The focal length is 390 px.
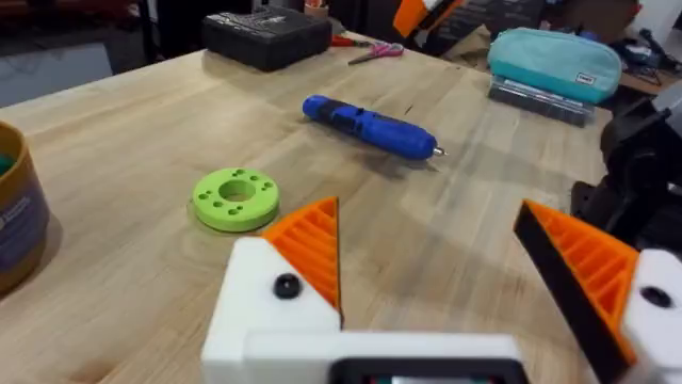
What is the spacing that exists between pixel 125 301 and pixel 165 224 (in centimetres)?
9.1

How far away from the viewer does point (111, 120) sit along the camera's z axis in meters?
0.516

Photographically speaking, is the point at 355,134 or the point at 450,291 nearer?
the point at 450,291

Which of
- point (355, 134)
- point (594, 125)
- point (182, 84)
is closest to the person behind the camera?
point (355, 134)

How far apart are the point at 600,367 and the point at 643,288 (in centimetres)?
3.3

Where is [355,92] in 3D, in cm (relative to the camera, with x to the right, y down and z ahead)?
(3.2, -18.9, 70.9)

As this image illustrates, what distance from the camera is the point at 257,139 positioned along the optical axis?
1.747 ft

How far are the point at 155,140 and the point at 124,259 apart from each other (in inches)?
8.00

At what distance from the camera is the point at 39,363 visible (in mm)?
264

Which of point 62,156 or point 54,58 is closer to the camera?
point 62,156

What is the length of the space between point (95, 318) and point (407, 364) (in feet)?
0.944

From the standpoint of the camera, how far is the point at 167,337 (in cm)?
29.1

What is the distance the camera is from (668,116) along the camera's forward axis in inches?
13.20

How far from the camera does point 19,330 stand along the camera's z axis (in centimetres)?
27.9

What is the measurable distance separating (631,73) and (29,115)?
167.4 centimetres

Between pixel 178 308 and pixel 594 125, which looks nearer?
pixel 178 308

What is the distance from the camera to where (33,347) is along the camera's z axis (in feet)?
0.890

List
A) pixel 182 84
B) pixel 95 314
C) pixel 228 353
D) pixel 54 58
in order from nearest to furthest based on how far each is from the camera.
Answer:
pixel 228 353 < pixel 95 314 < pixel 182 84 < pixel 54 58

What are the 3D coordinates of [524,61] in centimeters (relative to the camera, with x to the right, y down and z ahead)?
(36.4, -26.2, 75.6)

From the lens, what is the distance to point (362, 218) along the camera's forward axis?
43.2 cm

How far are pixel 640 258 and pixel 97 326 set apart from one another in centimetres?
33.8

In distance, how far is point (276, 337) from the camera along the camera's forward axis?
0.339 feet

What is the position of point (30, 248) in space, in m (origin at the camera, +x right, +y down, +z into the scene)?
(-0.239, 0.040, 0.301)
